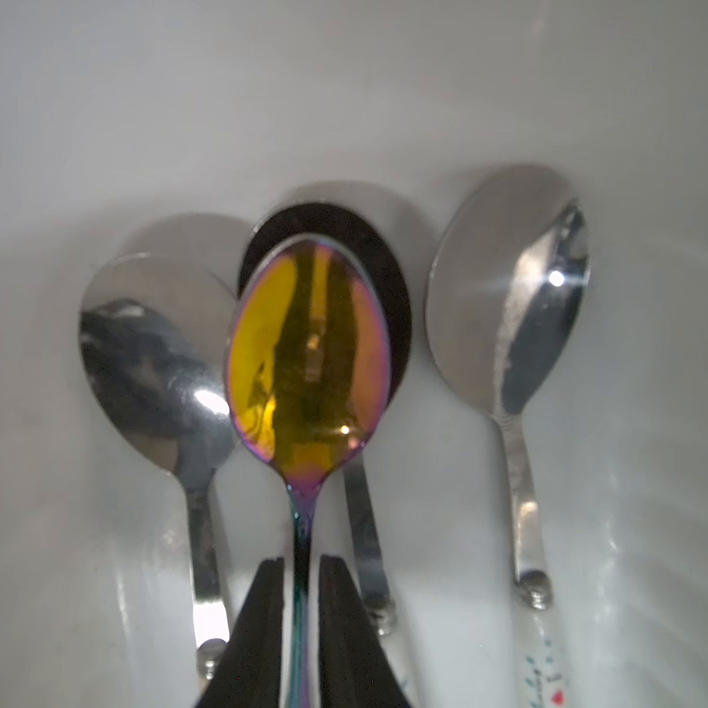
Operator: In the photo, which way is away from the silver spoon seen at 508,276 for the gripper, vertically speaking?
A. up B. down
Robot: B.
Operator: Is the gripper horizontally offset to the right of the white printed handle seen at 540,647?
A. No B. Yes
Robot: A.
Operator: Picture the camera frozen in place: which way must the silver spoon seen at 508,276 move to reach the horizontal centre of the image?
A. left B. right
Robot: A.
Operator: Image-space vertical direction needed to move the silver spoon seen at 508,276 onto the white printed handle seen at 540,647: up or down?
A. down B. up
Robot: A.
